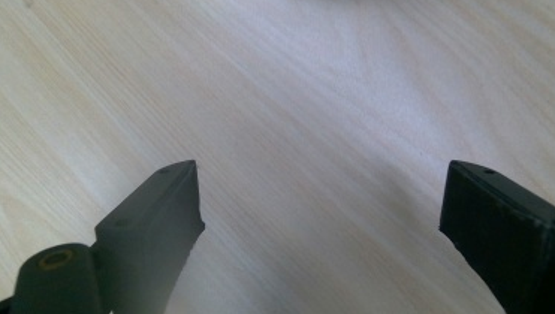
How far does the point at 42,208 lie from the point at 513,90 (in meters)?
0.222

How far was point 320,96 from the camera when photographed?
0.141 m

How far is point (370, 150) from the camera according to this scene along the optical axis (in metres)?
0.137

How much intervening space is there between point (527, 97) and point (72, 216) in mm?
211

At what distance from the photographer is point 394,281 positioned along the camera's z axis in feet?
0.447

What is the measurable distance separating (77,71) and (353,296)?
0.168 meters

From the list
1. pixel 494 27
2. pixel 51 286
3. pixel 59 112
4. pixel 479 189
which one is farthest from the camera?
pixel 59 112

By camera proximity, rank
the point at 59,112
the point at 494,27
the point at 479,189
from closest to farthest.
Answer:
1. the point at 479,189
2. the point at 494,27
3. the point at 59,112

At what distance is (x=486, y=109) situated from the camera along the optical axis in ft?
0.424

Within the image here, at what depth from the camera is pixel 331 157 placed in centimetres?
14.0

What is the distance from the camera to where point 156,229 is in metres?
0.072

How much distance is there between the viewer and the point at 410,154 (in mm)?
134

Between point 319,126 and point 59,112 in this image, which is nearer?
point 319,126

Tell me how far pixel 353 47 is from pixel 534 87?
75mm

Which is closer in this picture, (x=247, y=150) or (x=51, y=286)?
(x=51, y=286)

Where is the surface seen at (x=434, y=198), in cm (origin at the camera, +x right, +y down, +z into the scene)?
(6.6, 1.7, 13.3)

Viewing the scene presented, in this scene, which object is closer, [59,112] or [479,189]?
[479,189]

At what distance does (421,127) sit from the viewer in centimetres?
13.4

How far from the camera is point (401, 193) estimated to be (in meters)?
0.135

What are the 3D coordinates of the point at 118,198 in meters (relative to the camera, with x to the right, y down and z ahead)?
(-0.076, 0.020, 0.158)

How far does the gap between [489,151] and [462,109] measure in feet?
0.067

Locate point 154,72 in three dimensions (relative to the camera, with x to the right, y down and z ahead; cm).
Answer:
(-5.7, -4.0, 15.4)

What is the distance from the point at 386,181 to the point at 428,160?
0.063 ft
